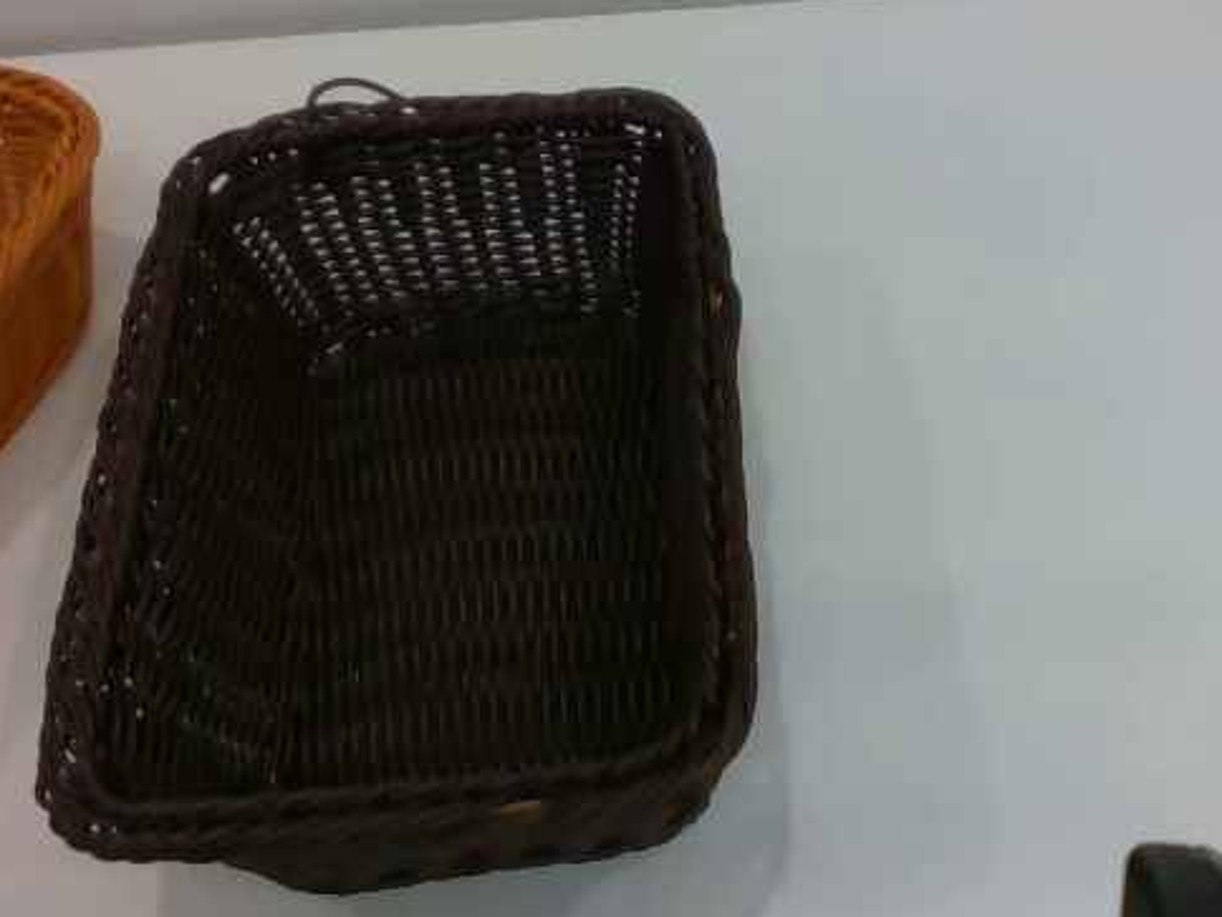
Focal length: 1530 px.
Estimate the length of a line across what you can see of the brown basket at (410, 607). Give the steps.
Real size ≈ 20.8 cm
Edge pixels: (86, 488), (743, 493)
Size in the image = √((743 − 86)² + (493 − 488)²) = 657 px
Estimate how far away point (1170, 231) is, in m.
0.68
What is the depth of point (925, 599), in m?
0.57
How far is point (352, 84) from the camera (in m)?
0.76
